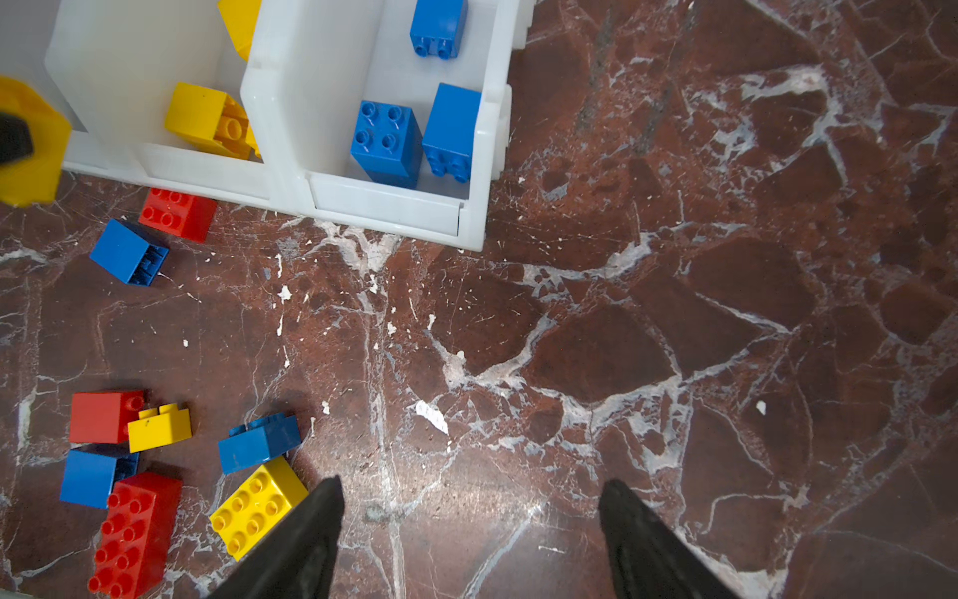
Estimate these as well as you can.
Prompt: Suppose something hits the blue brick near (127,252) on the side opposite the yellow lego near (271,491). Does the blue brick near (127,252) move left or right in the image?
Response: Right

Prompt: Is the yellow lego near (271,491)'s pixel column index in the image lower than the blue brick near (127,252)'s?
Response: No

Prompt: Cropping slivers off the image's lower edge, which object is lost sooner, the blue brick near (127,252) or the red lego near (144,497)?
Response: The red lego

